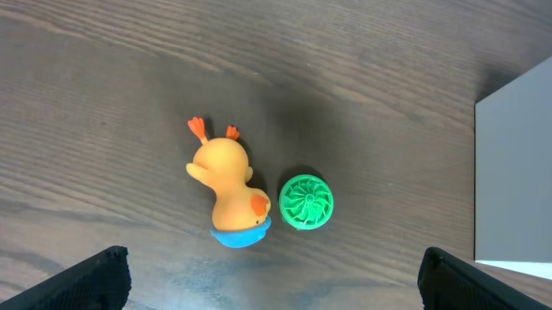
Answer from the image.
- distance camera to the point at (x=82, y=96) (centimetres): 32
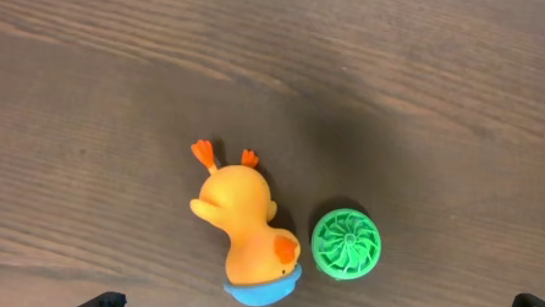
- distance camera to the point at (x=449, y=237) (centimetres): 31
